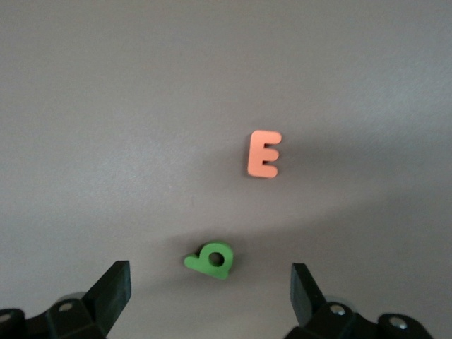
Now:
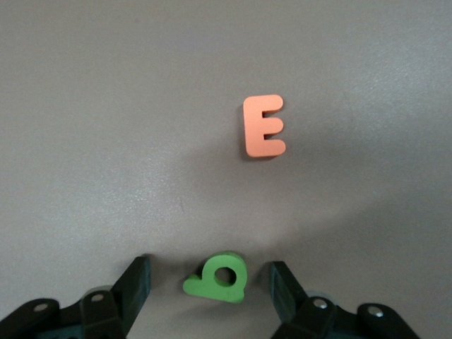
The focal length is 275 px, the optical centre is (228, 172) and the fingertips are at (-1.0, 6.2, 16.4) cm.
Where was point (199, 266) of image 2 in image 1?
[199, 248]
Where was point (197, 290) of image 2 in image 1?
[194, 265]
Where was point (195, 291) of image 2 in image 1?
[192, 266]
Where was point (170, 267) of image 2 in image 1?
[176, 245]
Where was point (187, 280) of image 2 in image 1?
[188, 257]
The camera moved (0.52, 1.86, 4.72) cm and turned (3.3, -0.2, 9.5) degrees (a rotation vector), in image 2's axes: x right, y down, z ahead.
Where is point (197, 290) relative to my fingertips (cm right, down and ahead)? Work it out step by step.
Match in image 1: (194, 265)
Lens distortion: small
With the camera's turn undone = (194, 265) rotated by (-3.3, 0.2, -9.5) degrees = (212, 287)
Shift in x = 212 - 197 = 15 px
Pixels from centre = 212 - 228 = -16 px
Depth = (focal length × move right - pixels from centre × move ahead) / shift = (275 × 0.52 - (-16) × 4.72) / 15 = (143 - (-75.52)) / 15 = 218.52 / 15 = 14.6 cm
Right of the camera = (x - centre x) × depth / focal length = (197 - 228) × 14.6 / 275 = -1.6 cm
Down from the camera = (y - centre y) × depth / focal length = (290 - 172) × 14.6 / 275 = 6.3 cm
From the fingertips = (right, down, depth) - fingertips = (-1.6, 6.3, 14.6) - (-1.0, 6.2, 16.4) = (-0.6, 0.1, -1.8) cm
Would the fingertips close on that exact spot? yes
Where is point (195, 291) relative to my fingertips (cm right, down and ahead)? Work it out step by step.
Match in image 1: (192, 266)
Lens distortion: small
With the camera's turn undone = (192, 266) rotated by (-3.3, 0.2, -9.5) degrees = (210, 289)
Shift in x = 210 - 195 = 15 px
Pixels from centre = 210 - 228 = -18 px
Depth = (focal length × move right - pixels from centre × move ahead) / shift = (275 × 0.52 - (-18) × 4.72) / 15 = (143 - (-84.96)) / 15 = 227.96 / 15 = 15.2 cm
Right of the camera = (x - centre x) × depth / focal length = (195 - 228) × 15.2 / 275 = -1.8 cm
Down from the camera = (y - centre y) × depth / focal length = (291 - 172) × 15.2 / 275 = 6.6 cm
From the fingertips = (right, down, depth) - fingertips = (-1.8, 6.6, 15.2) - (-1.0, 6.2, 16.4) = (-0.8, 0.4, -1.2) cm
Would the fingertips close on that exact spot? yes
